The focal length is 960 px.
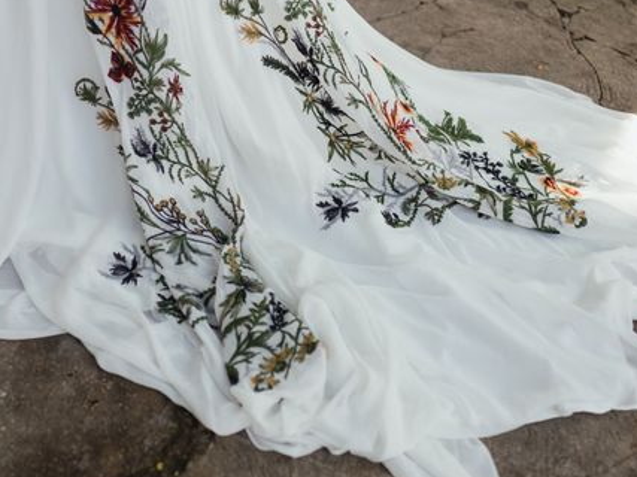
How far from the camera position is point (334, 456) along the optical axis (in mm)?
1754

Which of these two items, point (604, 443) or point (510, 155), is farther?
point (510, 155)

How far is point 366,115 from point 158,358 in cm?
71

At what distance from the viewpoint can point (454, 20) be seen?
3196 mm

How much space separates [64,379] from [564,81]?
1.80 metres

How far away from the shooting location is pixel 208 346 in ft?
6.08

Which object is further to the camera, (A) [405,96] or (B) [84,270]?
(A) [405,96]

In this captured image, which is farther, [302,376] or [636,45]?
[636,45]

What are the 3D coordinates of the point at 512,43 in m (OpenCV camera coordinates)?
(0.62, -0.62, 3.11)

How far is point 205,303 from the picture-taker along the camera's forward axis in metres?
1.95

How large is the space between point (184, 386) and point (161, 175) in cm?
46

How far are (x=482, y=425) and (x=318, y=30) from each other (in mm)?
896

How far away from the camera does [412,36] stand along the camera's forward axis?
3075mm

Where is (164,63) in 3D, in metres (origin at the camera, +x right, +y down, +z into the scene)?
(-0.31, -0.35, 1.93)

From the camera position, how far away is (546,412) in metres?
1.85

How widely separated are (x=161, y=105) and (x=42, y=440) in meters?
0.70

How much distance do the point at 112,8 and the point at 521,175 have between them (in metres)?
1.04

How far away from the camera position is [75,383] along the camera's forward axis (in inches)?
72.7

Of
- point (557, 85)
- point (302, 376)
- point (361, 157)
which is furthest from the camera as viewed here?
point (557, 85)

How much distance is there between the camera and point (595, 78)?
2.96 m

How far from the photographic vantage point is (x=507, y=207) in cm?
221

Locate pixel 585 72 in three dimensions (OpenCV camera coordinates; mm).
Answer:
(817, -510, 2986)

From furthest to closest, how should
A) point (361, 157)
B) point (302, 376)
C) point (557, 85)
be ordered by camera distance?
1. point (557, 85)
2. point (361, 157)
3. point (302, 376)
